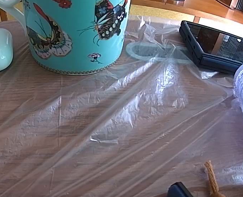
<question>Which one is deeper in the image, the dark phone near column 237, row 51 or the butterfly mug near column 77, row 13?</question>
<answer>dark phone</answer>
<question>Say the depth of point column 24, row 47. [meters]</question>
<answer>0.176</answer>
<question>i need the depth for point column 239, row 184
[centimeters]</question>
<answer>12.2</answer>
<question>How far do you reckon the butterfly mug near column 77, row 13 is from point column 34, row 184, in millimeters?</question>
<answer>102</answer>
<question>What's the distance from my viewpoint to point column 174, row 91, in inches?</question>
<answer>6.5</answer>
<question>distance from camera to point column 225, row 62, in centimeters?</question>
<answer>19.1</answer>
